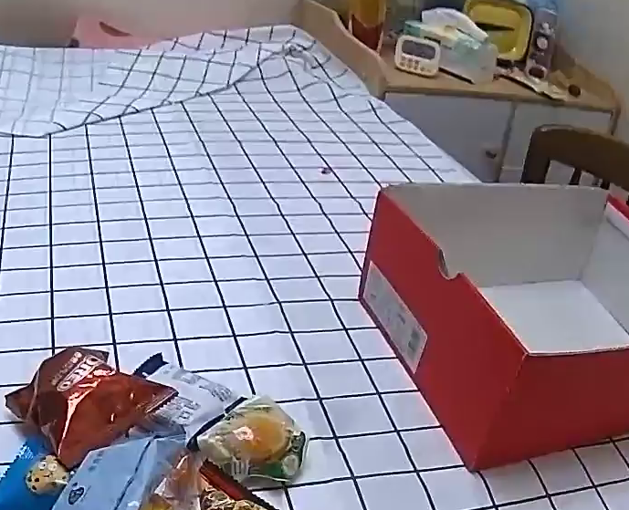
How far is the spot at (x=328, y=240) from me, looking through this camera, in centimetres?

73.4cm.

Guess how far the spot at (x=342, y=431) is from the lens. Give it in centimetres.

48.0cm.

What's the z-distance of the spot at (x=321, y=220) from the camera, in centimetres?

77.2cm.

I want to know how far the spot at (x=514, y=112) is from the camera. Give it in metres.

1.232m.

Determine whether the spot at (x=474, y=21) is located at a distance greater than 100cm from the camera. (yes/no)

Yes.

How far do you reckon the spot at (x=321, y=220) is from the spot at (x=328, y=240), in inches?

1.8in.

